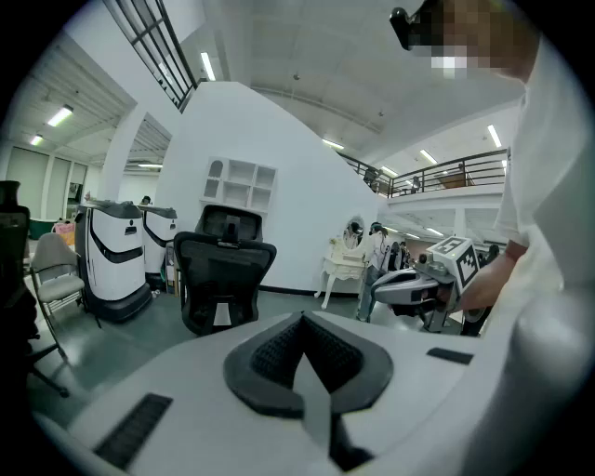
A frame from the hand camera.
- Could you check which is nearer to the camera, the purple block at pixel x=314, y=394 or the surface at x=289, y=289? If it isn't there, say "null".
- null
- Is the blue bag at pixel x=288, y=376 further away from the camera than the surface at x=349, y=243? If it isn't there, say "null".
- null
